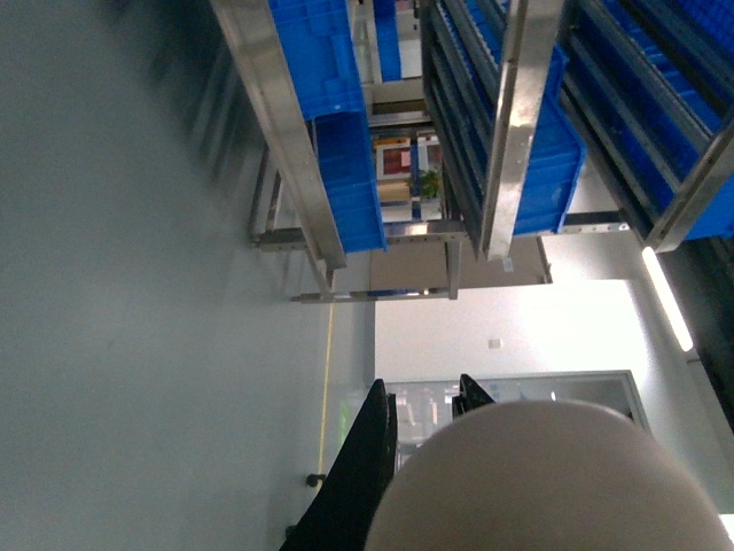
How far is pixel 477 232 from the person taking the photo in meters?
1.55

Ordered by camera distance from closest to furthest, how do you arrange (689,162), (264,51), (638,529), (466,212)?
(638,529) → (264,51) → (689,162) → (466,212)

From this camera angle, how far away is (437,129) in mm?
1942

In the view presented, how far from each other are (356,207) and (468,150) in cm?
43.8

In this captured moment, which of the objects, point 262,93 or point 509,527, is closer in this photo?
point 509,527

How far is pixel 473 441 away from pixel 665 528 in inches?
1.19

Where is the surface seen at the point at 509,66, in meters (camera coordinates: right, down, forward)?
(0.279, -0.459, 0.954)

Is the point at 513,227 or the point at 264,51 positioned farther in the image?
the point at 513,227

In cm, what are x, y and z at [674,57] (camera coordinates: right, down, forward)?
(85.6, -65.4, 130.7)

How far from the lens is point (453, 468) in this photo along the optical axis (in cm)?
7.9

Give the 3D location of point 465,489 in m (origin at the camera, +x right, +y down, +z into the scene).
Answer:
(0.015, 0.033, 0.075)

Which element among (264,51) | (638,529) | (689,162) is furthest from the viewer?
(689,162)

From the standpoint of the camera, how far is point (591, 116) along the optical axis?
1778 millimetres

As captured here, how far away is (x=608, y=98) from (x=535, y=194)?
23.87 inches

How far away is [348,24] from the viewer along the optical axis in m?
0.92

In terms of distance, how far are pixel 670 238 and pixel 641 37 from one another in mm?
664

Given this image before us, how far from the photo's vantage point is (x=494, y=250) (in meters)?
1.52

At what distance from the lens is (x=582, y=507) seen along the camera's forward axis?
0.07m

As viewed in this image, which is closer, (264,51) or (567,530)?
(567,530)

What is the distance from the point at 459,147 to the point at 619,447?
174.1 cm

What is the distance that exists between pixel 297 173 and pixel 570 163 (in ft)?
2.41

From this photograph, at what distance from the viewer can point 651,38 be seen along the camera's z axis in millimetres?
1389

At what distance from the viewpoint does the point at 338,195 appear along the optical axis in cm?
135.4
